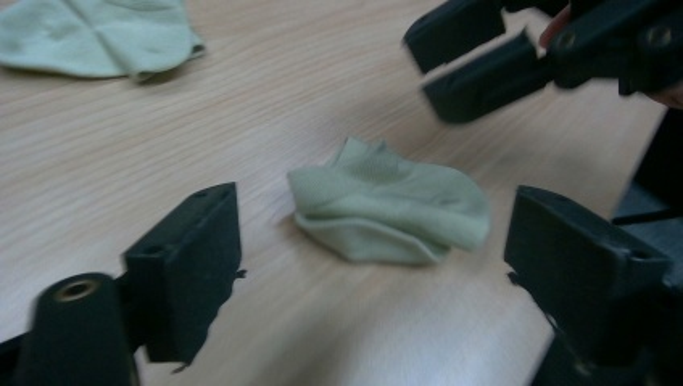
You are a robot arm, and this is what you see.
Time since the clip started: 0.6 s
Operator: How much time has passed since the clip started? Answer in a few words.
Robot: 0.6 s
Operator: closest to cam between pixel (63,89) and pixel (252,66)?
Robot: I'd say pixel (63,89).
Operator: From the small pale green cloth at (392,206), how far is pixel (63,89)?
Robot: Best guess: 6.9in.
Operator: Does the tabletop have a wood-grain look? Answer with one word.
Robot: Yes
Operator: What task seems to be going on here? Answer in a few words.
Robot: Handling pieces of fabric
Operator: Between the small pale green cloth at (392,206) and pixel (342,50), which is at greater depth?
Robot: Farther: pixel (342,50)
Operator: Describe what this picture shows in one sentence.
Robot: Pale green pieces of fabric lie on a light wood-grain table, with black gripper jaws at the lower edges and another black gripper-like device at the upper right.
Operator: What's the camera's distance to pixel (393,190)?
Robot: I'd estimate 6.9in.
